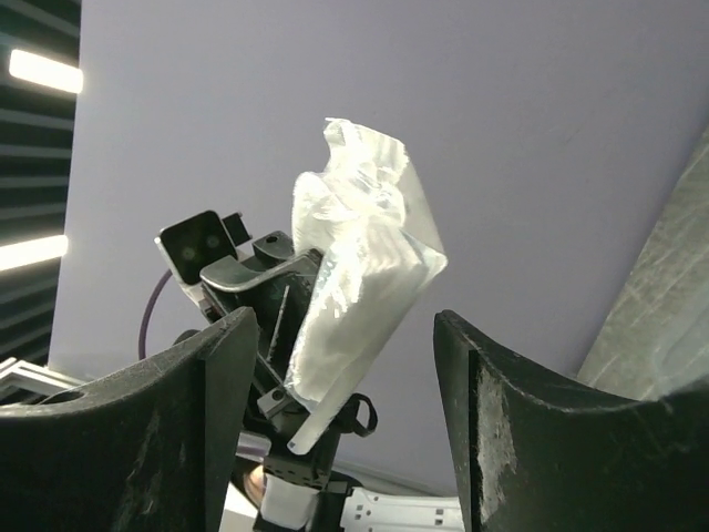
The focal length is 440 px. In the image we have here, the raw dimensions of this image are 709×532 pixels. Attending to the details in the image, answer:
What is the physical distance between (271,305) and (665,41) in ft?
2.024

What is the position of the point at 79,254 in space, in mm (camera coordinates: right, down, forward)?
(-479, -14, 729)

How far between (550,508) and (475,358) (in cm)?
3.5

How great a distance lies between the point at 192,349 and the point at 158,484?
33mm

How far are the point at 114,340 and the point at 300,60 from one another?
574mm

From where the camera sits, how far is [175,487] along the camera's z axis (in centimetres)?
8.5

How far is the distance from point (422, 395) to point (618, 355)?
29.9 cm

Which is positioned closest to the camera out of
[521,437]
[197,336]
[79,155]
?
[521,437]

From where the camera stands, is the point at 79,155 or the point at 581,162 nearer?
the point at 581,162

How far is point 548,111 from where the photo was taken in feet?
1.928

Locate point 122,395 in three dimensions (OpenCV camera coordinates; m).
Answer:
(-0.043, 0.024, 0.077)

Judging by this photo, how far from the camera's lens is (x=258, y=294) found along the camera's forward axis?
0.785ft

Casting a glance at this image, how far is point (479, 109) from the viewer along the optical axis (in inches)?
23.48

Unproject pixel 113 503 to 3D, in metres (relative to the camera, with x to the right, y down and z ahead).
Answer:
(-0.039, 0.037, 0.067)

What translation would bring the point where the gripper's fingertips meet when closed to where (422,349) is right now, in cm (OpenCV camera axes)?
(9.9, 12.3, 55.3)

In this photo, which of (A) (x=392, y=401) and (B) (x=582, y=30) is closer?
(B) (x=582, y=30)

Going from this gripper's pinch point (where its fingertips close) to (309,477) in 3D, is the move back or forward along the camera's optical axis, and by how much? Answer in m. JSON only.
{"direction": "forward", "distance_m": 0.205}

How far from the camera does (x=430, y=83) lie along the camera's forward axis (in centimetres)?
59.4

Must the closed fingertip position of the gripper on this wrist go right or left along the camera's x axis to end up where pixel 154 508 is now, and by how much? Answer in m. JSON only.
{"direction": "left", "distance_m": 0.034}

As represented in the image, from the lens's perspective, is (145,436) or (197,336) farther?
(197,336)

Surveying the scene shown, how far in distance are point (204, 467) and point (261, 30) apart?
0.628m

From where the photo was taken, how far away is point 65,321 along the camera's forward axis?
30.29 inches

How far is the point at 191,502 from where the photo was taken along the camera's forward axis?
3.65 inches

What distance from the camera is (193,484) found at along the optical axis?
3.71 inches

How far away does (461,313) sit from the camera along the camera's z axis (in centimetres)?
68.2

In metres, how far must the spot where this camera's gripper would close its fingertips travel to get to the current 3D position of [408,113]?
0.514

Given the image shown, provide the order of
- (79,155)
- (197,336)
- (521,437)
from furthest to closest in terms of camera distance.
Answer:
(79,155) > (197,336) > (521,437)
